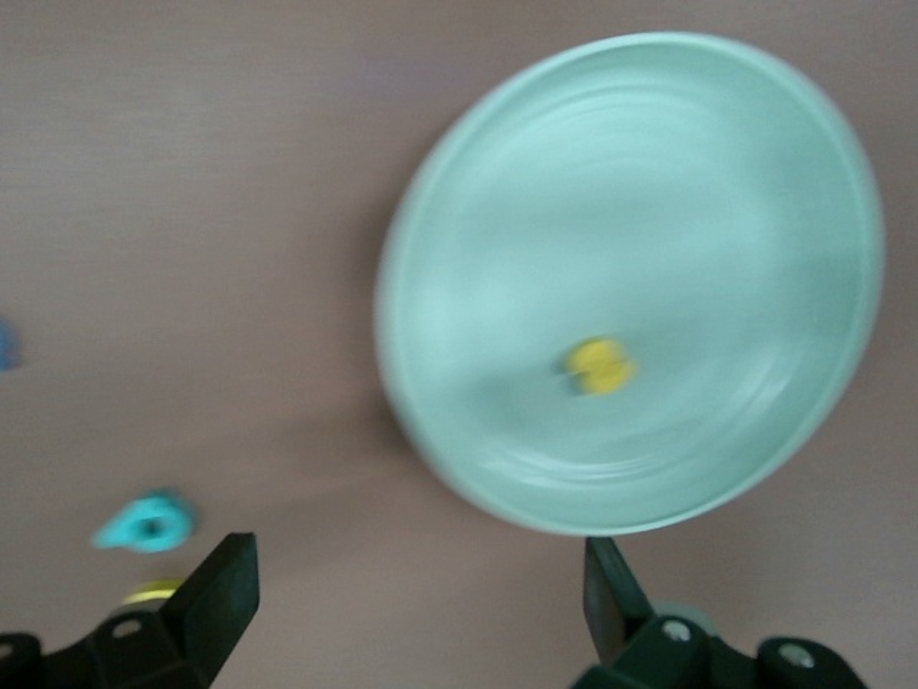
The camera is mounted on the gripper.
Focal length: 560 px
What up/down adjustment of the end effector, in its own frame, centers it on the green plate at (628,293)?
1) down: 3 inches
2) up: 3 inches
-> 2
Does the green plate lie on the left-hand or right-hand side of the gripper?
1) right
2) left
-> 1
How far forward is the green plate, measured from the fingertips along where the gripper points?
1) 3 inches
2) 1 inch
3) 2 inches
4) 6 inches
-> 1
